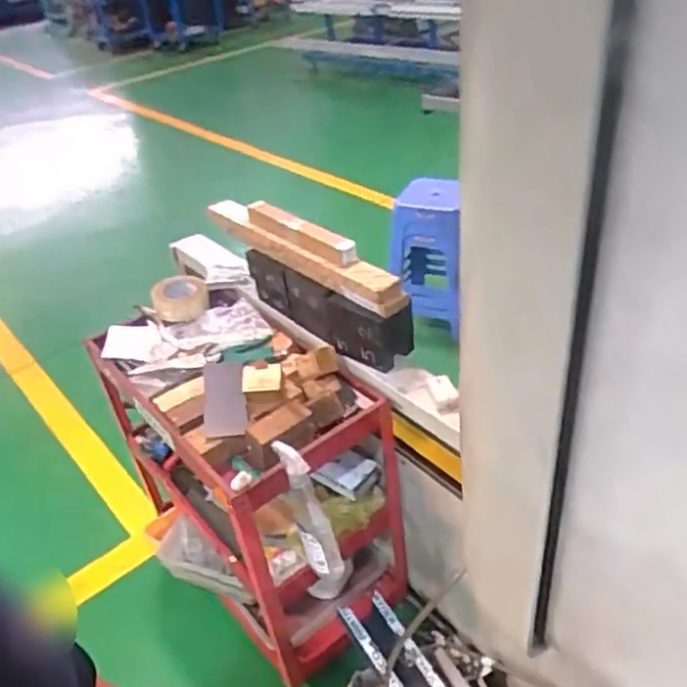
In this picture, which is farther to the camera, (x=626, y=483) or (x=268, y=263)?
(x=268, y=263)

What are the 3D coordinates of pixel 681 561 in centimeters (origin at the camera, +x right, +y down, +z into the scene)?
(9.1, 5.9, 17.9)

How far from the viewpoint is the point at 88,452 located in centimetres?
247.6

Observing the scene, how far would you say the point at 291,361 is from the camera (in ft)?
4.686

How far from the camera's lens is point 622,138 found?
143mm

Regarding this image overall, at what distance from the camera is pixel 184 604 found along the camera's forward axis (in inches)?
70.29

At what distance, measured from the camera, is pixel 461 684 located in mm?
1446

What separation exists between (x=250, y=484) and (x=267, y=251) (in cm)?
58.7

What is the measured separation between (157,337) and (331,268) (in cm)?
48.5

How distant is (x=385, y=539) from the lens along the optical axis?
173.7 cm

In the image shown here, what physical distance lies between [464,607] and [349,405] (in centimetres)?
59.6

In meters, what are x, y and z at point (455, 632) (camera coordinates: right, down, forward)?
(0.259, 0.670, 1.536)

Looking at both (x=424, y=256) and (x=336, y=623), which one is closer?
(x=336, y=623)

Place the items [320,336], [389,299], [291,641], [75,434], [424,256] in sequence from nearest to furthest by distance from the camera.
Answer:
[389,299], [320,336], [291,641], [75,434], [424,256]

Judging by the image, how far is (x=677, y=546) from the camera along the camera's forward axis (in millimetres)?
178

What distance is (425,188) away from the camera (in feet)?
8.151

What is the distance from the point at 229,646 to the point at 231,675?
69 mm

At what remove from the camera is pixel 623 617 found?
216mm

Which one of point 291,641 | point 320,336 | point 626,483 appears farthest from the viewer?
point 291,641

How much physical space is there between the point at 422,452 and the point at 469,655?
1.623ft

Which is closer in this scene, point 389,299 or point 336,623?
point 389,299

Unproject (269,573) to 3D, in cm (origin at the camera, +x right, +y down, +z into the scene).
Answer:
(-15.6, 48.8, 140.3)

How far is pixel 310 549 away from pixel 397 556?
2.174 ft
